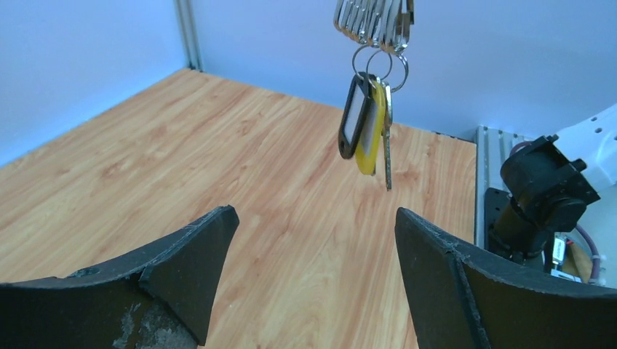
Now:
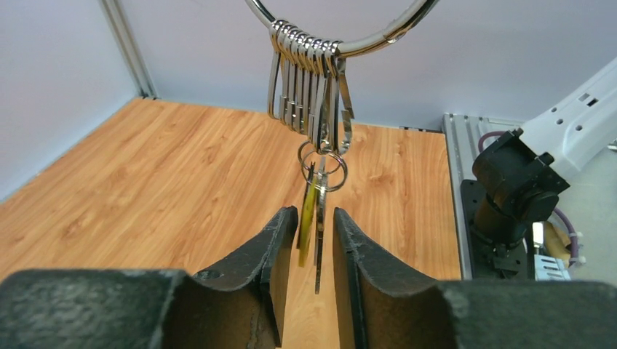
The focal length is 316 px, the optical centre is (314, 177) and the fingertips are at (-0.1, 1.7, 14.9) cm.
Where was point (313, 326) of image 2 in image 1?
[320, 294]
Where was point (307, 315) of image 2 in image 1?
[315, 283]
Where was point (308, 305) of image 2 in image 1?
[317, 274]
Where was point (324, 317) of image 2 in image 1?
[332, 287]
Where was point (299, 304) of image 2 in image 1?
[309, 271]
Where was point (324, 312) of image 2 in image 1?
[332, 283]
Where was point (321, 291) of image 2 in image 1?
[332, 264]
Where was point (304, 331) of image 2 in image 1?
[310, 297]
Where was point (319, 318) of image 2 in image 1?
[327, 287]
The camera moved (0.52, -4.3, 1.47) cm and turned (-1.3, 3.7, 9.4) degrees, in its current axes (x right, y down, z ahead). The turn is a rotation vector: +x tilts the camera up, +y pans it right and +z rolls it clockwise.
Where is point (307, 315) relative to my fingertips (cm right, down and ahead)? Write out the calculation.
Same point in image 1: (315, 283)
Lens distortion: small
With the camera's turn undone = (315, 283) rotated by (1.3, -3.7, -9.4) degrees = (311, 275)
Disparity in y = 275 - 315 = -40 px
Pixels from centre = 275 - 177 = 98 px
Depth = (focal length × move down - pixels from centre × move ahead) / disparity = (316 × (-4.3) - 98 × 1.47) / (-40) = (-1358.8 - 144.06) / (-40) = -1502.86 / (-40) = 37.6 cm
Right of the camera = (x - centre x) × depth / focal length = (307 - 314) × 37.6 / 316 = -0.8 cm
Down from the camera = (y - centre y) × depth / focal length = (315 - 177) × 37.6 / 316 = 16.4 cm
Offset = (right, down, depth) - fingertips = (-0.8, 16.4, 37.6) - (-0.1, 1.7, 14.9) = (-0.7, 14.7, 22.7) cm
Would closing now pinch that exact spot? no
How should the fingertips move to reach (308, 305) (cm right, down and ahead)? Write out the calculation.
Same point in image 1: (317, 274)
Lens distortion: small
With the camera's turn undone = (317, 274) rotated by (1.3, -3.7, -9.4) degrees = (312, 266)
Disparity in y = 266 - 305 = -39 px
Pixels from centre = 266 - 177 = 89 px
Depth = (focal length × move down - pixels from centre × move ahead) / disparity = (316 × (-4.3) - 89 × 1.47) / (-39) = (-1358.8 - 130.83) / (-39) = -1489.63 / (-39) = 38.2 cm
Right of the camera = (x - centre x) × depth / focal length = (308 - 314) × 38.2 / 316 = -0.7 cm
Down from the camera = (y - centre y) × depth / focal length = (305 - 177) × 38.2 / 316 = 15.5 cm
Offset = (right, down, depth) - fingertips = (-0.7, 15.5, 38.2) - (-0.1, 1.7, 14.9) = (-0.6, 13.8, 23.3) cm
Would closing now pinch that exact spot? no
